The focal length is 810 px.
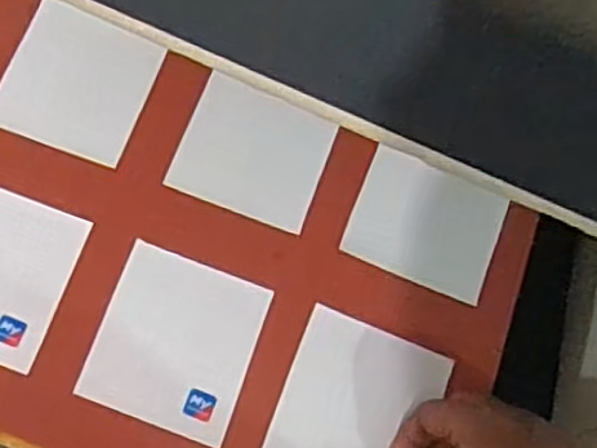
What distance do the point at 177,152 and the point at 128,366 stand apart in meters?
0.139

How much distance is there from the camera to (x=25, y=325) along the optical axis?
454 mm

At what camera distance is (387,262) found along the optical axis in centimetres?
51.5

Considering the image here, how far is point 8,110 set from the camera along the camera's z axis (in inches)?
19.66

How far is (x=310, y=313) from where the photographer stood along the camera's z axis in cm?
49.1

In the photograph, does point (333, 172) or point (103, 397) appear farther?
point (333, 172)

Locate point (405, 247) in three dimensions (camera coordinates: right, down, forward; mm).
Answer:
(65, 15, 521)

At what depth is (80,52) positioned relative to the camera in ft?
1.704

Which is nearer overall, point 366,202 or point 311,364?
point 311,364

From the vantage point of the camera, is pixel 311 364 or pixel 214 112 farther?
pixel 214 112

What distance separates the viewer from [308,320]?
19.24 inches

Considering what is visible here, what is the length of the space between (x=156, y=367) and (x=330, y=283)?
0.389 ft

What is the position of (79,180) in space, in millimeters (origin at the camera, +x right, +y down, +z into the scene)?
(-135, -27, 492)

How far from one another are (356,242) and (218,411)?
0.452ft

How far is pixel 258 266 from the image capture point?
49.5cm

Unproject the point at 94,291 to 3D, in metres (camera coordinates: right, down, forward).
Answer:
(-0.121, 0.040, 0.470)

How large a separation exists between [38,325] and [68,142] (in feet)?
0.389

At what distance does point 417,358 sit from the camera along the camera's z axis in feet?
1.610

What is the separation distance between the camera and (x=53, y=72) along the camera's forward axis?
0.512 metres

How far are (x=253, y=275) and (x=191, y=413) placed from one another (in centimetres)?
9.2

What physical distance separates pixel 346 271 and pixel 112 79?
19.2 cm
